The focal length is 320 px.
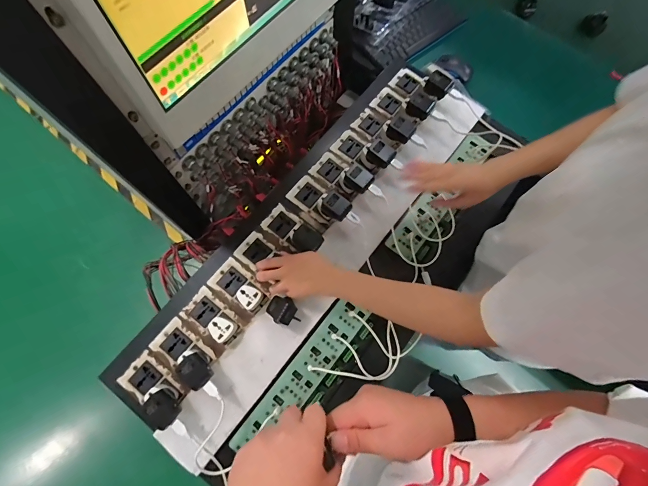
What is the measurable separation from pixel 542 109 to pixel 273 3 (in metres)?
0.87

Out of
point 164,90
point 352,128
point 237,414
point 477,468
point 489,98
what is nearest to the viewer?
point 477,468

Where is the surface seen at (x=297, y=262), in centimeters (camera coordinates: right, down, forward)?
(-4.3, 3.1, 51.2)

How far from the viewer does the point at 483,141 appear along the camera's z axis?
0.66 meters

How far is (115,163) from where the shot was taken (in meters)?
0.45

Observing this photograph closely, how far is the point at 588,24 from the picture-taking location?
32.90 inches

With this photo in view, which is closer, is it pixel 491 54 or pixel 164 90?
pixel 164 90

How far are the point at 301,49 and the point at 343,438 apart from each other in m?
0.70

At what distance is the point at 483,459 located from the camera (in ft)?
0.80

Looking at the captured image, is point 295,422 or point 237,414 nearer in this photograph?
point 295,422

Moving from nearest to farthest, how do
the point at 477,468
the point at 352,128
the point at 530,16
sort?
the point at 477,468
the point at 352,128
the point at 530,16

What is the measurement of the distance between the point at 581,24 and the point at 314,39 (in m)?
0.74

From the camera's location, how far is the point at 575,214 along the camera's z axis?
27.7cm

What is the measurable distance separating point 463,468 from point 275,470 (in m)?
0.15

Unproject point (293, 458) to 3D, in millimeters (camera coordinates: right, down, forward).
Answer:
(-24, 170, 252)

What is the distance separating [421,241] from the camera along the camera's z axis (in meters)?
0.61

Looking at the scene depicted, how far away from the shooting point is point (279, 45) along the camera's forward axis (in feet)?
1.95

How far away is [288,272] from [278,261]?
0.03 m

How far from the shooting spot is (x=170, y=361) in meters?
0.54

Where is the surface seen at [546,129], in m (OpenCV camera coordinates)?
(0.705, -0.359, 1.012)

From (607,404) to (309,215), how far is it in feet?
1.59

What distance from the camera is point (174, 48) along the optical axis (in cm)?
37.8
